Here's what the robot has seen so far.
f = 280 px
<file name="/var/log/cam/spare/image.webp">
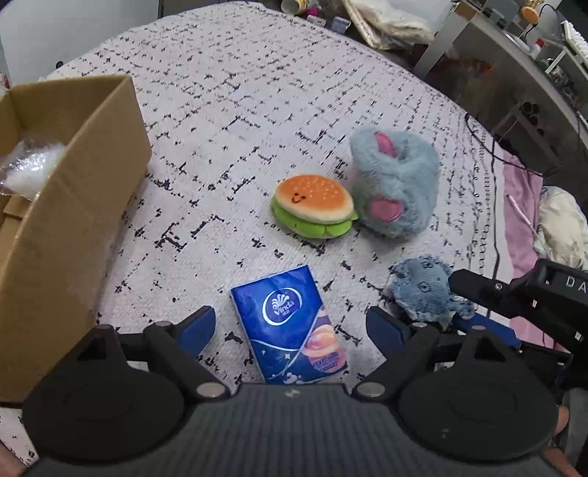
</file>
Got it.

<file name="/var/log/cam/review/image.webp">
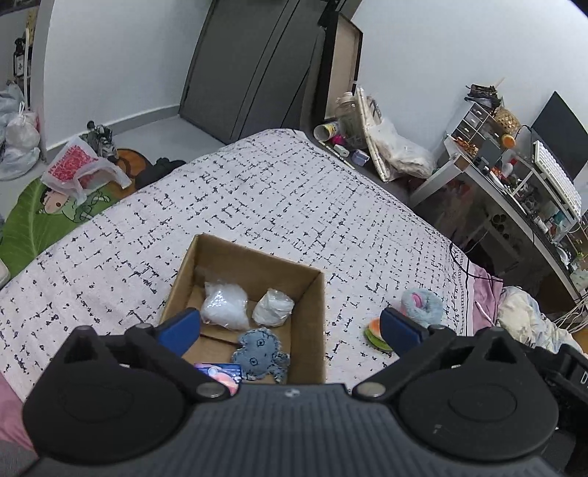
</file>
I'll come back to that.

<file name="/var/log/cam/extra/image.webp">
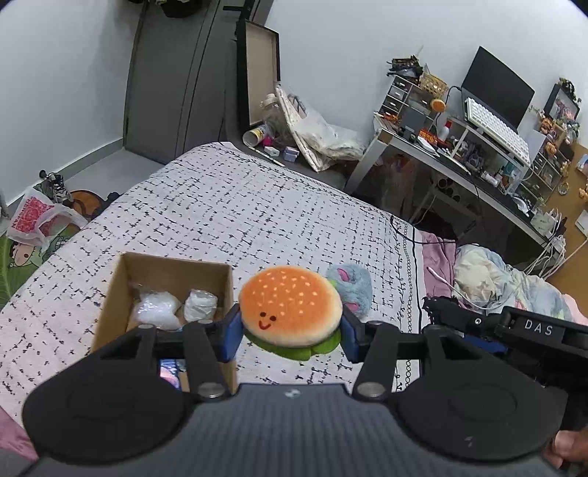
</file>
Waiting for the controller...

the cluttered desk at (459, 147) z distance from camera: 83.7 cm
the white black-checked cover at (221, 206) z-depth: 57.8 cm
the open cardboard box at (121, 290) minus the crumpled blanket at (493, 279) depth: -29.2 cm
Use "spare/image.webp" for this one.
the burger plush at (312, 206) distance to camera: 17.7 cm
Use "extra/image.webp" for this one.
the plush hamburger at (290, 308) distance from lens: 11.8 cm
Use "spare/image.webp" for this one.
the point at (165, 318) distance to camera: 15.3 cm
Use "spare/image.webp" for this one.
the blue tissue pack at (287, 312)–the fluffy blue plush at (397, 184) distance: 10.8 cm
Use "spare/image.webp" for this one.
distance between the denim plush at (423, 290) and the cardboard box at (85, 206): 22.1 cm
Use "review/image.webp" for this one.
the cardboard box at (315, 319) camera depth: 28.6 cm
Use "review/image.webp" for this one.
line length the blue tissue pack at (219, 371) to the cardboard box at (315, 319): 11.5 cm
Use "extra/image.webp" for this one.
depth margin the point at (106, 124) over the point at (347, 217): 52.2 cm
